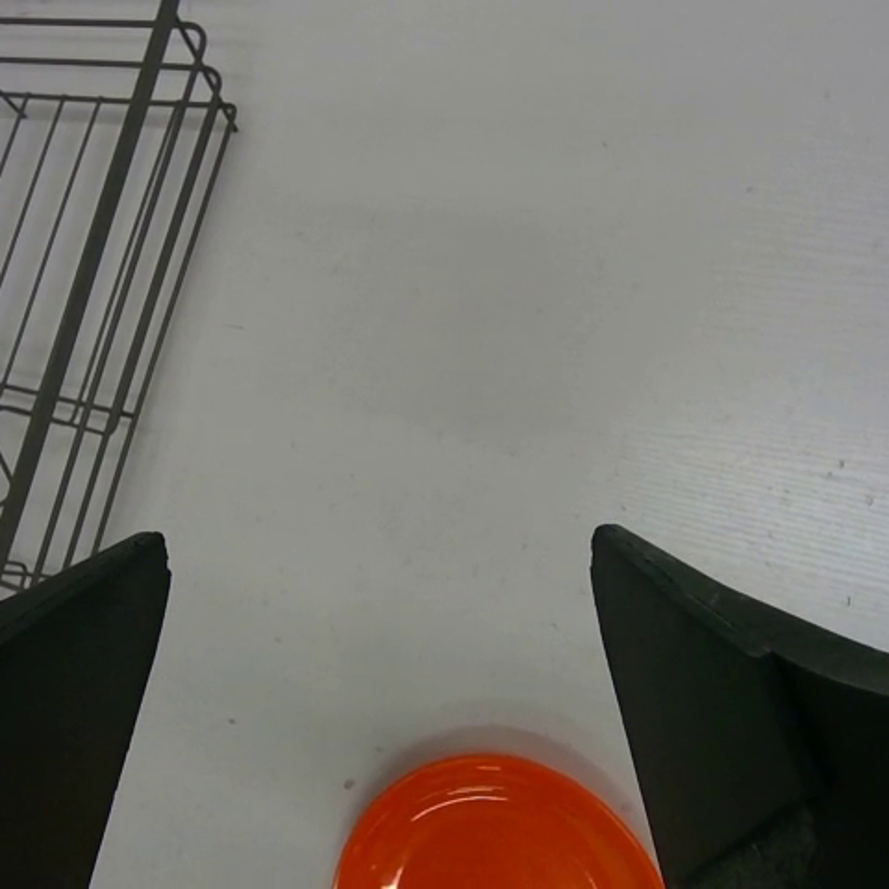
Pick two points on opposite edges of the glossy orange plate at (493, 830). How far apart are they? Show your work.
True size: about 11.7 cm
Edges: (358, 820), (621, 820)
Apparent size = 621 - 358 = 263 px
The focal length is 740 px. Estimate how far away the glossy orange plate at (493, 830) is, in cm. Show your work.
Depth = focal length * true size / apparent size = 740 * 11.7 / 263 = 32.9 cm
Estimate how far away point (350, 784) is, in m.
0.352
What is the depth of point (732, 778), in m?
0.085
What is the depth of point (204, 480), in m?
0.407
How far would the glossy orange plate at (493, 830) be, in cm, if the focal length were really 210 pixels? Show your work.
Depth = focal length * true size / apparent size = 210 * 11.7 / 263 = 9.3 cm
